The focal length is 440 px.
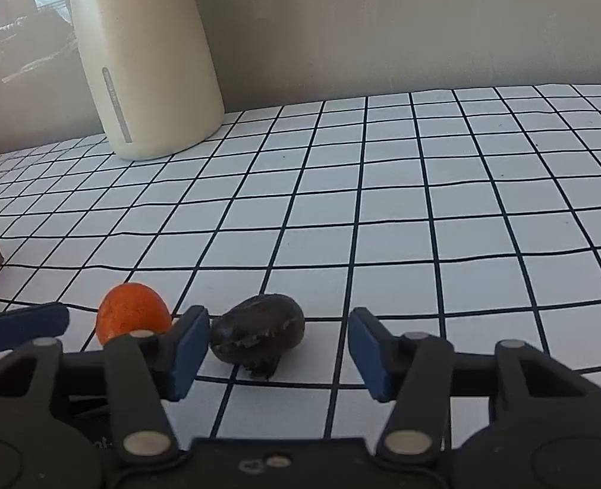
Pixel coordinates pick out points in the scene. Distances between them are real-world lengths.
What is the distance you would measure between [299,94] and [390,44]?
0.122 metres

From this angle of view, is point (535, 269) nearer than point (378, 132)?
Yes

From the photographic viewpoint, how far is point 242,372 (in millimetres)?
198

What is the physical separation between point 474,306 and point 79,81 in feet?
1.878

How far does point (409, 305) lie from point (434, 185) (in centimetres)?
11.5

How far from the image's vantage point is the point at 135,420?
0.063 meters

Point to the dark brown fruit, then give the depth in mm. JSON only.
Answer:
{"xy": [257, 334], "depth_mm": 177}

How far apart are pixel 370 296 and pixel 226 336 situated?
7.9cm

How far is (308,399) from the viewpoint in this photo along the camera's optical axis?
7.08 inches

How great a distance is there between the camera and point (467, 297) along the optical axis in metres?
0.208

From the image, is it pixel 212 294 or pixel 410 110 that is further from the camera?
pixel 410 110

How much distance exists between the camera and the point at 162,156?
16.60 inches

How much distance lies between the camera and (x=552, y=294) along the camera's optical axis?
0.642 ft

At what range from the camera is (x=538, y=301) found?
0.194 meters

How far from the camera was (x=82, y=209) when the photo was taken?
0.367m

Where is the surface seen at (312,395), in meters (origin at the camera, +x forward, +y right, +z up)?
(0.181, 0.005, -0.064)

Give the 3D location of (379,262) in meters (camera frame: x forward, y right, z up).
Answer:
(0.244, 0.044, -0.010)

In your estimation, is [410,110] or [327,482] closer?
[327,482]
